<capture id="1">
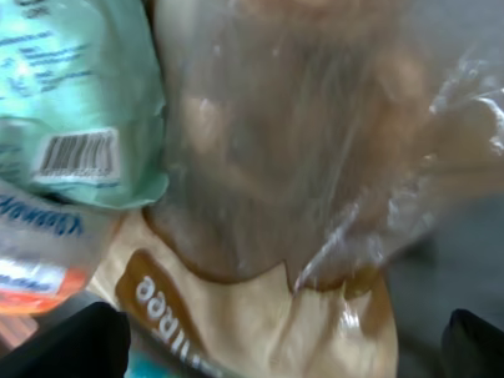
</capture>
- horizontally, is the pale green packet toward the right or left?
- left
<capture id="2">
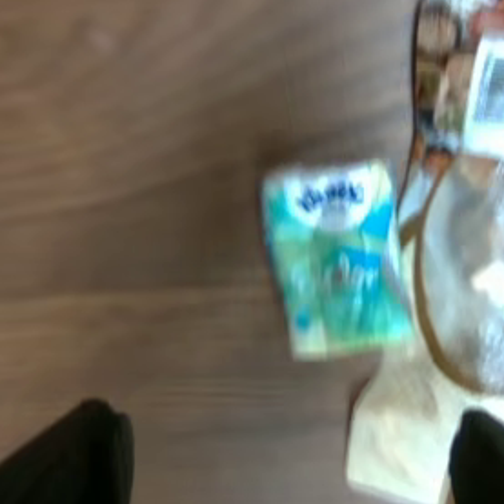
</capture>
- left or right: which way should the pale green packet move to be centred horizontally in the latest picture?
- left
